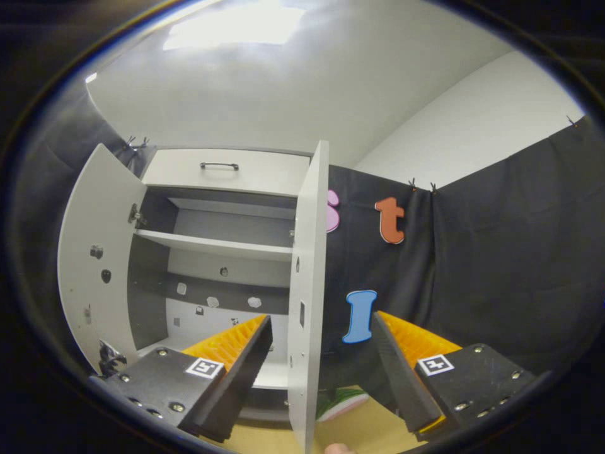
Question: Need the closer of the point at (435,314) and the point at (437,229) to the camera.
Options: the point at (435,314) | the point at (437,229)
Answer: the point at (435,314)

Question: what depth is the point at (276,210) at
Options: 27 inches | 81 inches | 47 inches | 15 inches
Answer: 27 inches

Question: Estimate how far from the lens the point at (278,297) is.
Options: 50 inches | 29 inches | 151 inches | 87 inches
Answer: 29 inches

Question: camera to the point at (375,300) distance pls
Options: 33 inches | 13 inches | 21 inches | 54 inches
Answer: 33 inches

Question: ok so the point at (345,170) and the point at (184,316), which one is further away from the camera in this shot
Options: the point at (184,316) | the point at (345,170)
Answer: the point at (345,170)

